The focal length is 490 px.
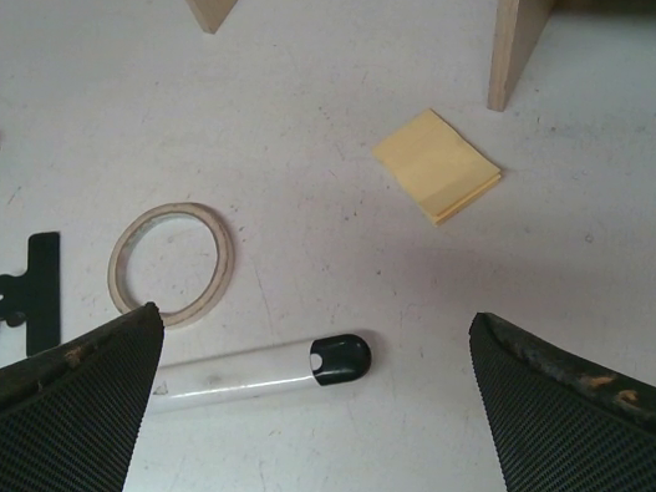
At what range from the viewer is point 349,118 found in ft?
1.191

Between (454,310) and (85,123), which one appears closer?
(454,310)

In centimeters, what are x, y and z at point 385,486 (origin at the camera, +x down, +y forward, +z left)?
(13.2, 26.6, -3.2)

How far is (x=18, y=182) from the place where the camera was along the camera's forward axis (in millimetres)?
416

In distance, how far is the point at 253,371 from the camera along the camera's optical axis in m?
0.292

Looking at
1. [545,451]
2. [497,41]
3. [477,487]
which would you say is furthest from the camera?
[497,41]

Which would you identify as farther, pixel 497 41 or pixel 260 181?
pixel 260 181

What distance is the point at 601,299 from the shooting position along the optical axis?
0.278 m

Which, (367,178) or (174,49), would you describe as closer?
(367,178)

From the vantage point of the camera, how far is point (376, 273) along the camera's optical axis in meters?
0.314

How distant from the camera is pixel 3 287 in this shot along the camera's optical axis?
1.159ft

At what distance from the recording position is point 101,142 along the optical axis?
0.411 metres

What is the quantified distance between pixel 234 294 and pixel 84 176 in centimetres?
17.8

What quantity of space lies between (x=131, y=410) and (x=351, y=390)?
18.3 centimetres

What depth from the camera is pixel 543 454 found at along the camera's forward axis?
0.101 metres

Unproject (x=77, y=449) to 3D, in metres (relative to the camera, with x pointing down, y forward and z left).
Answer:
(0.041, 0.097, 0.050)

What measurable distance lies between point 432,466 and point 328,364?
0.260 feet

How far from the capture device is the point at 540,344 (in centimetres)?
11.3

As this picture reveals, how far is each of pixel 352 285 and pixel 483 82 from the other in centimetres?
17.1

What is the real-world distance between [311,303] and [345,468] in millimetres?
101

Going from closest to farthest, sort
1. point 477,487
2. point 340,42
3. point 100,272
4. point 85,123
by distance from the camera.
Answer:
1. point 477,487
2. point 100,272
3. point 340,42
4. point 85,123

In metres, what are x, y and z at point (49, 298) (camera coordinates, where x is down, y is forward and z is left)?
(0.039, 0.357, 0.205)

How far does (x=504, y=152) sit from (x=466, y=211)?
49 millimetres
